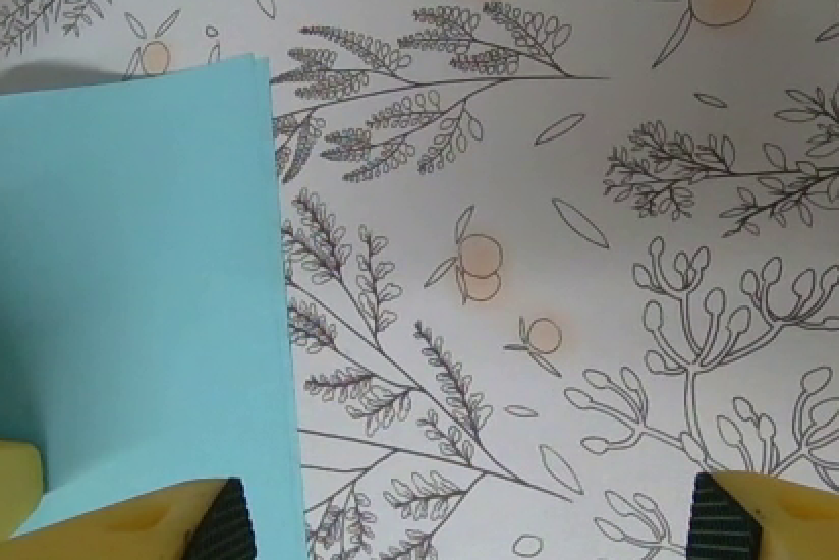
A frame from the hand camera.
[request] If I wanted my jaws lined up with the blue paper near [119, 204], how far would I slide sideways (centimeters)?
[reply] left: 8.7 centimetres
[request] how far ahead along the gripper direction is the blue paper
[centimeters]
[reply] 11.4 centimetres
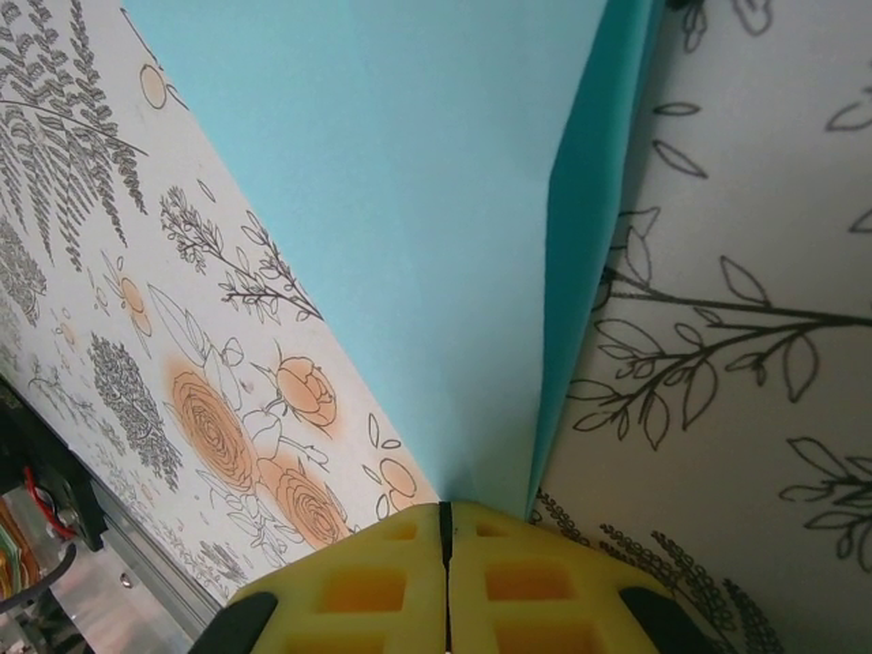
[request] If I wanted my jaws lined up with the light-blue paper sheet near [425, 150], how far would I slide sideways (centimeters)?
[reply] left: 0.3 centimetres
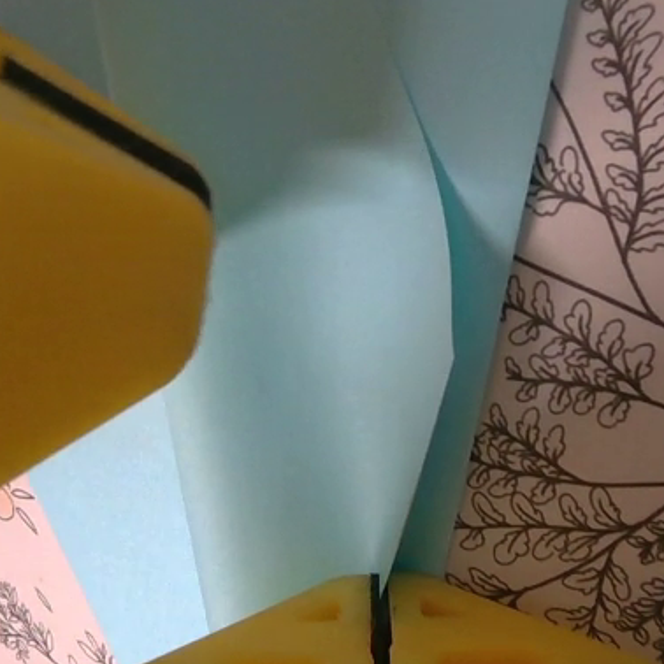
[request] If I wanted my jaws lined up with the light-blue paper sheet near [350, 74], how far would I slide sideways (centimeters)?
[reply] left: 0.4 centimetres
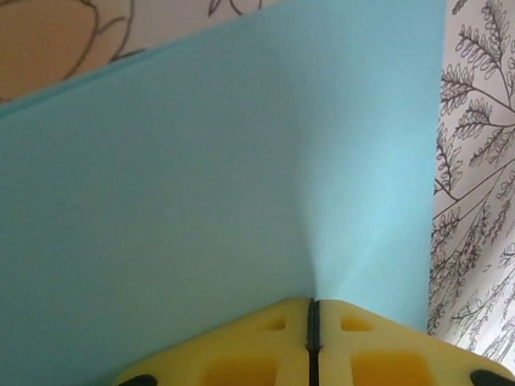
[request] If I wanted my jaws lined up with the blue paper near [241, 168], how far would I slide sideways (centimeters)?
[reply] left: 1.1 centimetres
